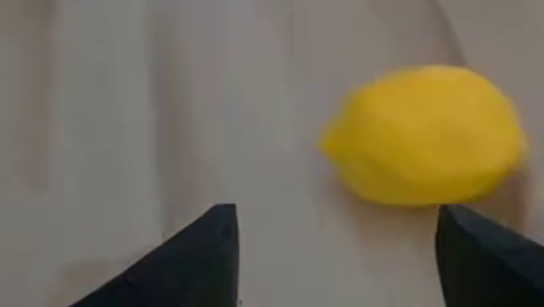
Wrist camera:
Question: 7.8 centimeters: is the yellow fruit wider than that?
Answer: no

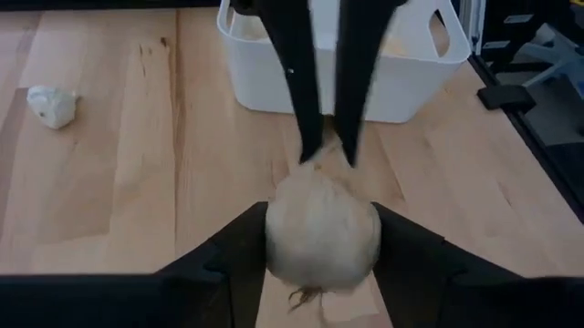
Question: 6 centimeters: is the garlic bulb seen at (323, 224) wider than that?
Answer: no

